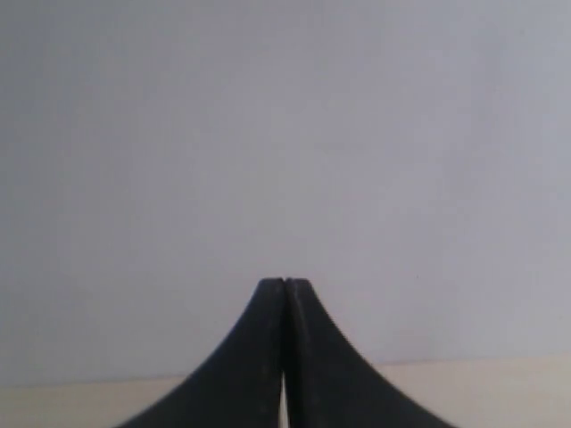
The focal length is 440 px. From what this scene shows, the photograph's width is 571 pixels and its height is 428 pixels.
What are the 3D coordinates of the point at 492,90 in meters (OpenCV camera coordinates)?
(0.269, -0.134, 0.573)

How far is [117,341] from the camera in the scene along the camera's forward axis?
612mm

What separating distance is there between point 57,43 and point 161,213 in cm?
21.8

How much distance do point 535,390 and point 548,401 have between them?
0.94 inches

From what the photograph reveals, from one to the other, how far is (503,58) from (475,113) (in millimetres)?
74

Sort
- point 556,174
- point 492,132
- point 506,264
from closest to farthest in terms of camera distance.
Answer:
point 492,132 < point 556,174 < point 506,264

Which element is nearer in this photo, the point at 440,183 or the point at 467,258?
the point at 440,183

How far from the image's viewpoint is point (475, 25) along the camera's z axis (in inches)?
21.04

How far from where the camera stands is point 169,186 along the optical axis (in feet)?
1.76

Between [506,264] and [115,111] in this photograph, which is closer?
[115,111]

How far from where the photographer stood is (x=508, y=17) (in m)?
0.54

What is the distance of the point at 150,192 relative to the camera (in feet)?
1.76

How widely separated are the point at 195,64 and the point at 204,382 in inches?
18.16

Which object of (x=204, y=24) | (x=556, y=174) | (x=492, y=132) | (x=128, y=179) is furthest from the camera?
(x=556, y=174)

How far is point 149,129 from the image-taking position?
506 mm

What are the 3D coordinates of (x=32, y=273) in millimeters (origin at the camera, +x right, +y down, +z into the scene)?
(-310, 98, 548)

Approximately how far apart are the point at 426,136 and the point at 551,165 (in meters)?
0.21

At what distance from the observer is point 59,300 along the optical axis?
0.57 m

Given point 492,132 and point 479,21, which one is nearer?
point 479,21

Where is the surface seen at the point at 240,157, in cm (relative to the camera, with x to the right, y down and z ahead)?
(-5.3, -4.5, 54.0)

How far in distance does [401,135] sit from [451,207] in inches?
5.65

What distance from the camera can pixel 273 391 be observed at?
7.1cm

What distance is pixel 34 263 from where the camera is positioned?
0.54 m
